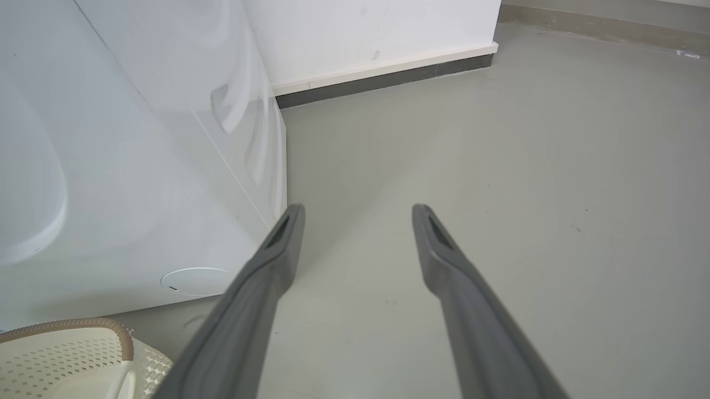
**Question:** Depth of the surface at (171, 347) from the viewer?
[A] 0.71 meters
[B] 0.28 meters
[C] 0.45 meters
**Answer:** [C] 0.45 meters

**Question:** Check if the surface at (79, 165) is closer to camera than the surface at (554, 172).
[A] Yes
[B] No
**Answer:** [A] Yes

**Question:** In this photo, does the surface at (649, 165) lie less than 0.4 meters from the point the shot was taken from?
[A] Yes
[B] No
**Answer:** [B] No

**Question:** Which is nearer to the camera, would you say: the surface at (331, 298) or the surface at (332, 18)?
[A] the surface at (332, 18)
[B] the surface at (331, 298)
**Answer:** [B] the surface at (331, 298)

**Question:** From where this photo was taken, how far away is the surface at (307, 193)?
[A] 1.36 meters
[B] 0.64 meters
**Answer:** [B] 0.64 meters

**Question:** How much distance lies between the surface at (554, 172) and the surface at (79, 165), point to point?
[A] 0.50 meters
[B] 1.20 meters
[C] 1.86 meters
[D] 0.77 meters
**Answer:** [D] 0.77 meters

